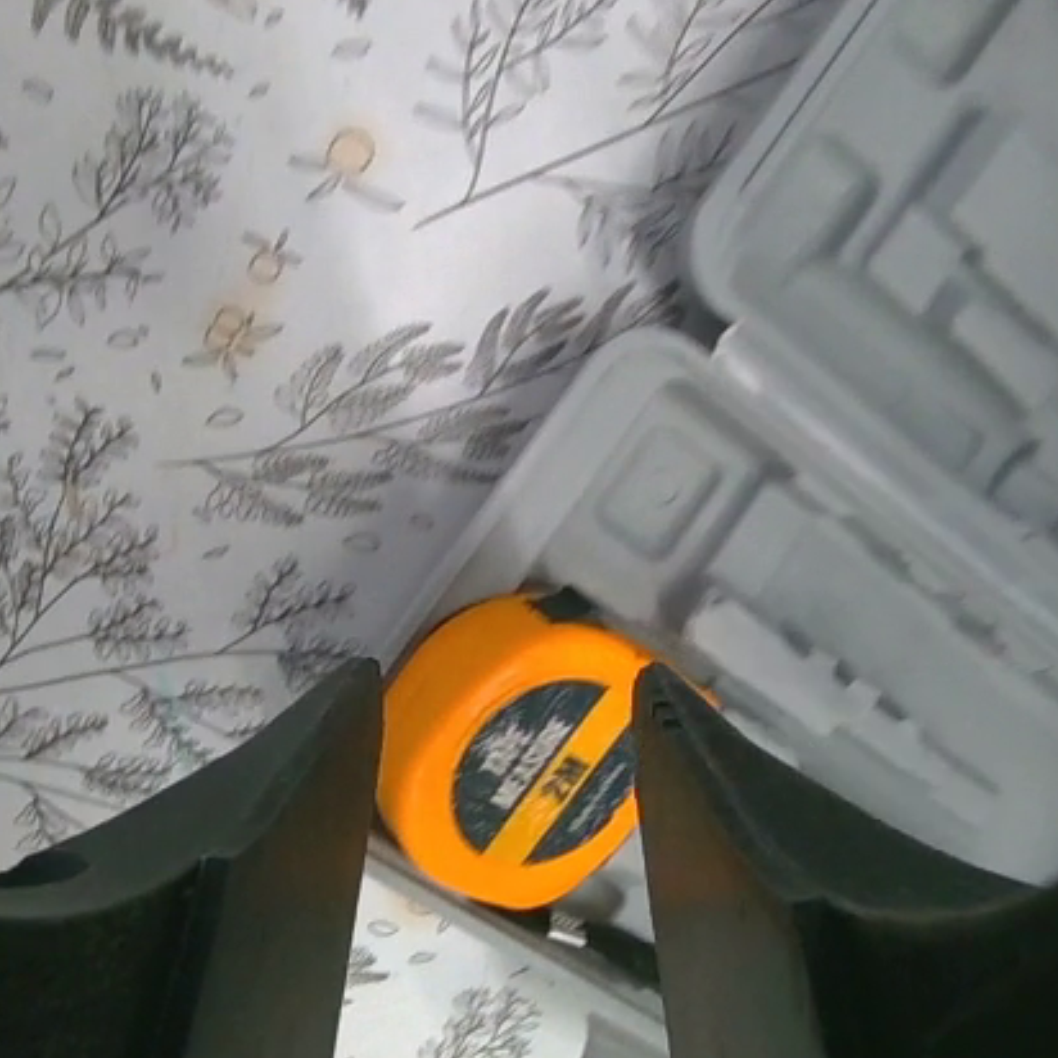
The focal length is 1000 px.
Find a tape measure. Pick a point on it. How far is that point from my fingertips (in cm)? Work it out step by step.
Where the fingertips would meet: at (502, 680), depth ~ 14.9 cm
Tape measure: at (507, 774), depth ~ 18.6 cm
Ahead = object depth - fingertip depth = 18.6 - 14.9 = 3.7 cm
Right of the fingertips ~ 0.0 cm
Down from the fingertips ~ 2.2 cm
Distance = sqrt(ahead**2 + right**2 + down**2) = sqrt(3.7**2 + 0.0**2 + 2.2**2) = 4.3 cm
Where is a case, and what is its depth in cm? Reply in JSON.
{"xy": [979, 517], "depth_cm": 21.0}
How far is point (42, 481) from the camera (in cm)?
19.2
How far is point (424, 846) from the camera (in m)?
0.183
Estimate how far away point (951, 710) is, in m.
0.235
